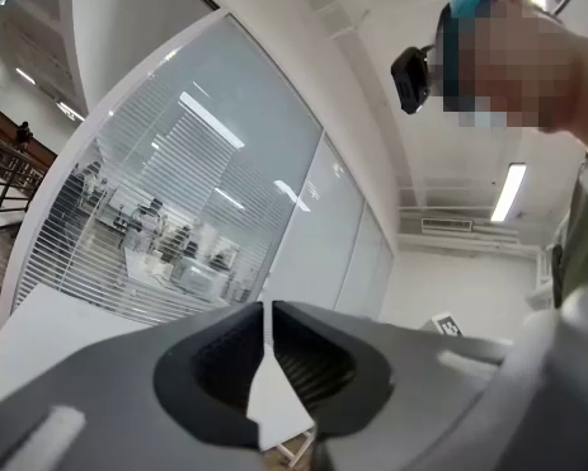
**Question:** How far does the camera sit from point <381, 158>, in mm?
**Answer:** 2357 mm

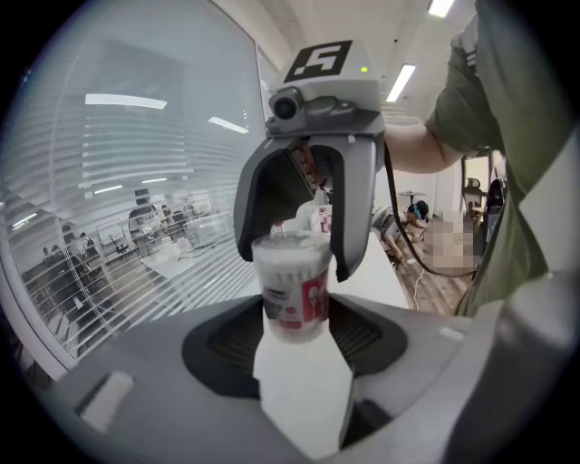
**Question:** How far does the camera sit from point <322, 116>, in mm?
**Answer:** 80 mm

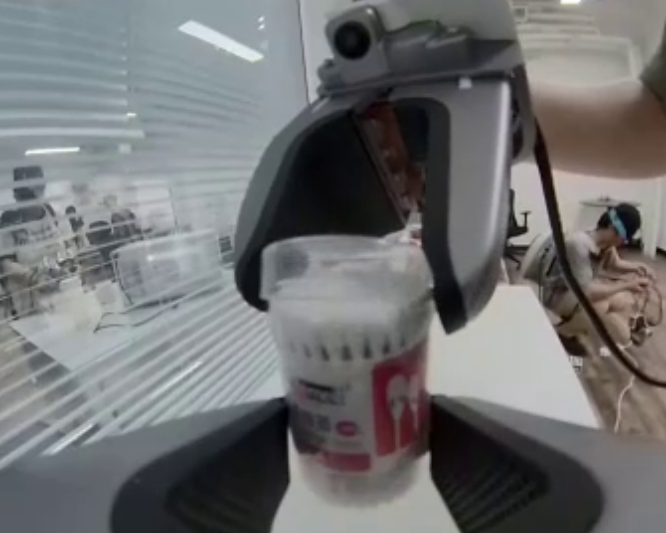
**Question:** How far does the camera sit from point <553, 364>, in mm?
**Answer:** 476 mm

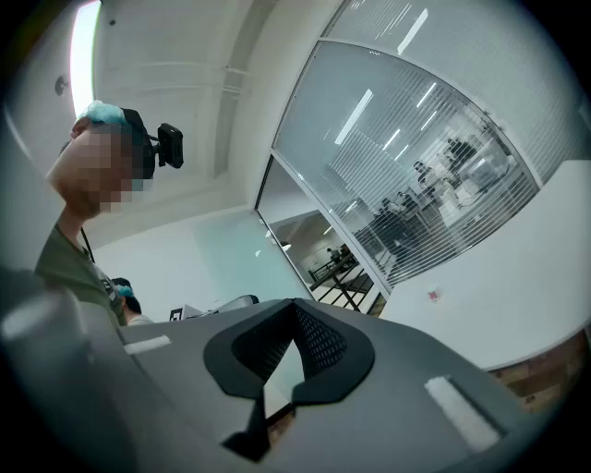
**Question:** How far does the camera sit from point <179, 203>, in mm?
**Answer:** 1734 mm

